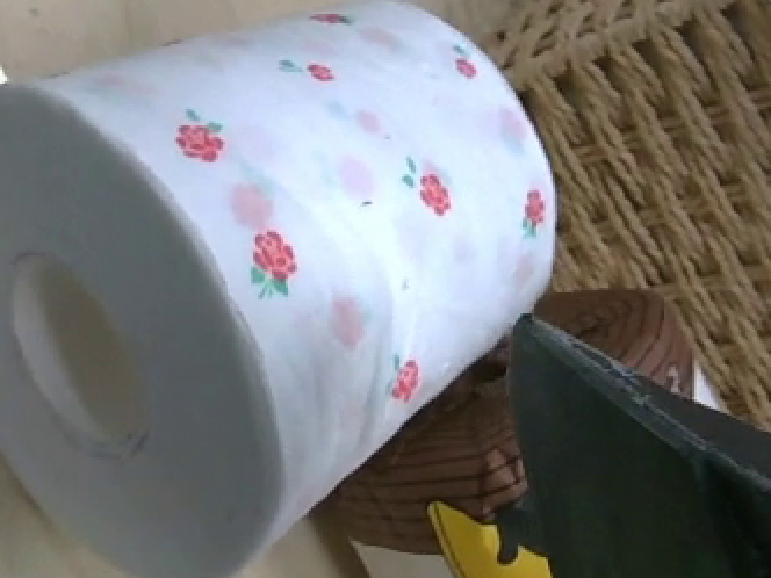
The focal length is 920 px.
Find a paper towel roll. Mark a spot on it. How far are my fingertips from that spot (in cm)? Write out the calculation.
Where the fingertips would meet: pixel (246, 342), depth: about 14.9 cm
Paper towel roll: pixel (233, 251), depth: about 15.3 cm
Ahead = object depth - fingertip depth = 15.3 - 14.9 = 0.4 cm
Right of the fingertips: about -0.2 cm
Down from the fingertips: about -1.5 cm
Total distance = sqrt(ahead^2 + right^2 + down^2) = sqrt(0.4^2 + (-0.2)^2 + (-1.5)^2) = 1.6 cm
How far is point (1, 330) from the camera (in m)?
0.200
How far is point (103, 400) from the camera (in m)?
0.190
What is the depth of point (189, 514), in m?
0.178
